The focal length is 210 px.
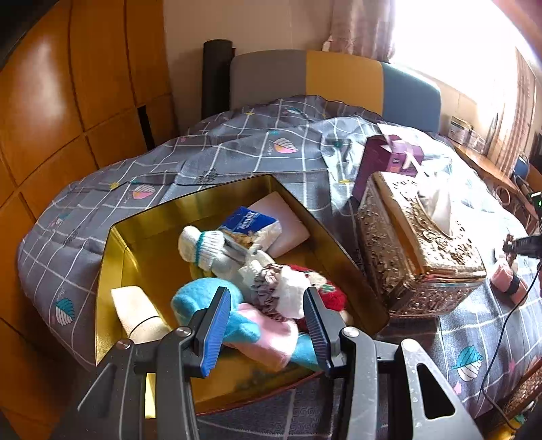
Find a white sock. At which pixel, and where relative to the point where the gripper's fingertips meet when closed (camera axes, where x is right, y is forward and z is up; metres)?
(203,247), offset (-0.072, 0.104, 0.021)

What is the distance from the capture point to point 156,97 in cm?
92.9

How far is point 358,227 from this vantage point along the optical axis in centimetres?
28.3

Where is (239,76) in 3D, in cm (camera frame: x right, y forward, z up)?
(-13.2, 81.0, 80.1)

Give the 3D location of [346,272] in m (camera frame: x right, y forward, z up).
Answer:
(0.086, 0.208, -0.039)

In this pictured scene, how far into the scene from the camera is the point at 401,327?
0.606 feet

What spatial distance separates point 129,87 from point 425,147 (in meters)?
1.375

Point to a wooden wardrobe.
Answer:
(68, 102)

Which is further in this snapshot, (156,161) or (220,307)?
(156,161)

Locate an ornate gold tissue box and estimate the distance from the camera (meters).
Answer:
[417,244], 0.145 meters

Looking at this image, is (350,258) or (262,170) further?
(262,170)

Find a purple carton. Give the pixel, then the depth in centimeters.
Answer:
[383,159], 26.3 centimeters

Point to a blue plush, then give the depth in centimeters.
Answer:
(200,301), 15.0 centimeters

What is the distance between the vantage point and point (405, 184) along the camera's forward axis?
0.207 metres

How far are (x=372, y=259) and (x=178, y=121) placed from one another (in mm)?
1511

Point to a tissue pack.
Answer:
(251, 227)

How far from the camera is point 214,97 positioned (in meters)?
0.918

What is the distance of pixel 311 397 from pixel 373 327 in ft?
0.296

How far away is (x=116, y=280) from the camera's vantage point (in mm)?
235

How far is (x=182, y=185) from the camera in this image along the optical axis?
1.366ft

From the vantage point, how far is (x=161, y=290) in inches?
9.62

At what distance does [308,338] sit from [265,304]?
48mm

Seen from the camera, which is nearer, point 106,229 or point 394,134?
point 394,134
